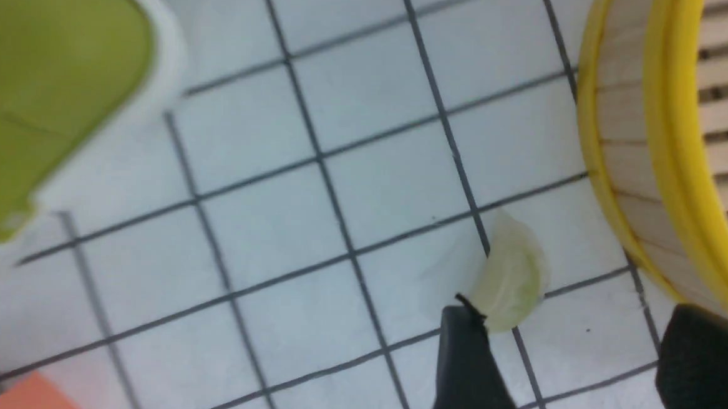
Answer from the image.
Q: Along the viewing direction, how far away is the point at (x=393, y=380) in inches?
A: 8.7
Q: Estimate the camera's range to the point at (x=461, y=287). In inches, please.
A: 8.6
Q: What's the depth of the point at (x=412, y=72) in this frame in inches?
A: 8.6
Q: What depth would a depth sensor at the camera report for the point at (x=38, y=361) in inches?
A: 8.7
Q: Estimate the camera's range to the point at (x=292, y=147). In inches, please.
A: 8.6
